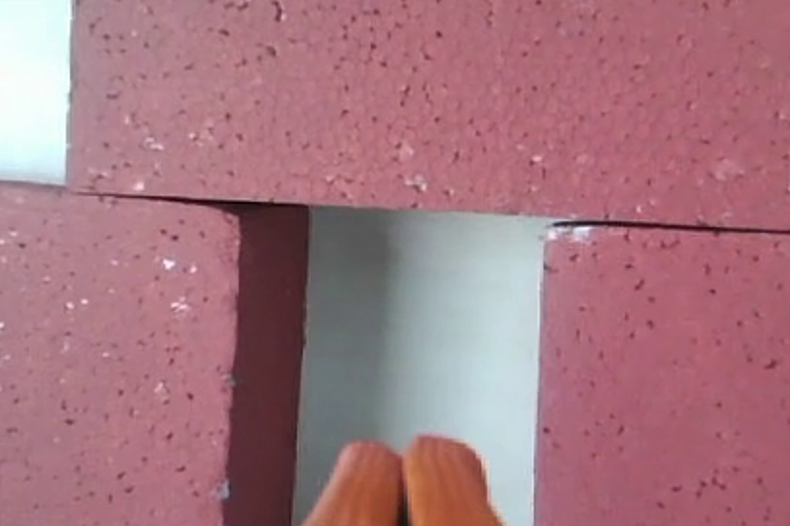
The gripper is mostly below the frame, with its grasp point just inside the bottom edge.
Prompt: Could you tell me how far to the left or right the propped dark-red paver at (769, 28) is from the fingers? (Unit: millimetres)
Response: Right 81 millimetres.

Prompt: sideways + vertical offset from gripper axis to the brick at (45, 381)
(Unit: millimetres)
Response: Left 98 millimetres, down 52 millimetres.

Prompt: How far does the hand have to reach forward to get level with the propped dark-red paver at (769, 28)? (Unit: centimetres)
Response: About 11.3 centimetres.

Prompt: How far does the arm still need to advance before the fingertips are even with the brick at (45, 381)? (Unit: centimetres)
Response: About 13.4 centimetres.

